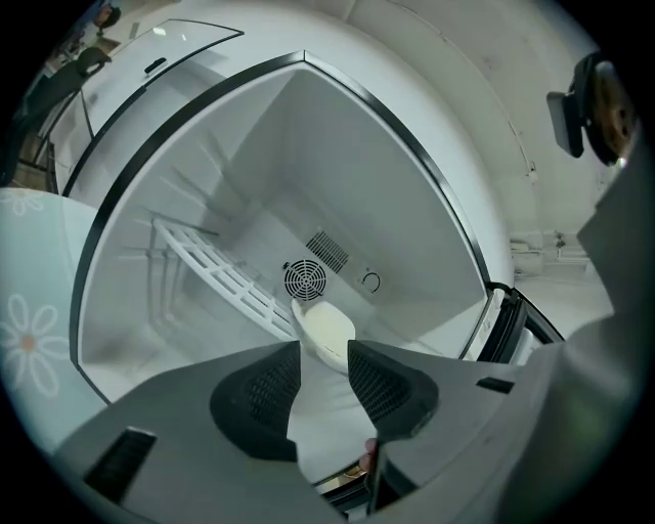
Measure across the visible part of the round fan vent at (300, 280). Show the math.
Physical span ~ 7.8 cm
Opposite edges: (285, 284), (325, 276)
Apparent span = sqrt((325 - 285)**2 + (284 - 276)**2) = 41 px
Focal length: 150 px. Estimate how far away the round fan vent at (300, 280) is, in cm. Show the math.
Distance from the camera = focal length * physical span / apparent span = 150 * 7.8 / 41 = 28.5 cm
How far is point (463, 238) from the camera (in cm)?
13.5
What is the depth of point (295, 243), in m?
0.286
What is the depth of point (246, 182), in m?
0.184
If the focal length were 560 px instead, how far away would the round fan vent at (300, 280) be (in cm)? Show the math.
Distance from the camera = focal length * physical span / apparent span = 560 * 7.8 / 41 = 106.5 cm
